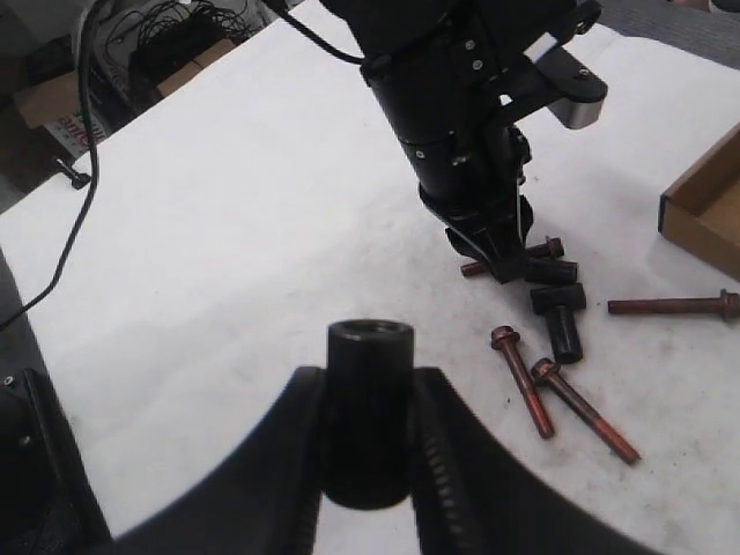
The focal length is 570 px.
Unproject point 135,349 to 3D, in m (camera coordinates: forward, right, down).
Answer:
(0.492, -0.201, 0.084)

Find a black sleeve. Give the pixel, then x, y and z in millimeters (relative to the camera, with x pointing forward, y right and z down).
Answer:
(370, 399), at (105, 0, 27)

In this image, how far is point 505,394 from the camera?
36.9cm

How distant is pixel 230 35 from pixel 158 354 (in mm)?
1724

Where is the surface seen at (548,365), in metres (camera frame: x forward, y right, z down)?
(0.355, 0.112, 0.071)

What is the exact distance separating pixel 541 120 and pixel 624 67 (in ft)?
0.296

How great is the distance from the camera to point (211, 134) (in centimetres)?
64.8

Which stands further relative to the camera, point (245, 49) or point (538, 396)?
point (245, 49)

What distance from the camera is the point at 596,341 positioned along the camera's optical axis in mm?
372

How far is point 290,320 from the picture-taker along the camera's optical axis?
45.8cm

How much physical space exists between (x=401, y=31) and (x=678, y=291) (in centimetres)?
25.2

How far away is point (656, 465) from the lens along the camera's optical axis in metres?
0.320

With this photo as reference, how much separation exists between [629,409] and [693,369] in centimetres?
4.6

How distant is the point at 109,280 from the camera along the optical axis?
1.820 feet

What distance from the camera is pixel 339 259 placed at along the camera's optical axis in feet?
1.579

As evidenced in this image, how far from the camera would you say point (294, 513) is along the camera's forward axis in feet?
0.229

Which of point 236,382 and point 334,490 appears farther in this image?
point 236,382

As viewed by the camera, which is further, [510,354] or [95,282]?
[95,282]
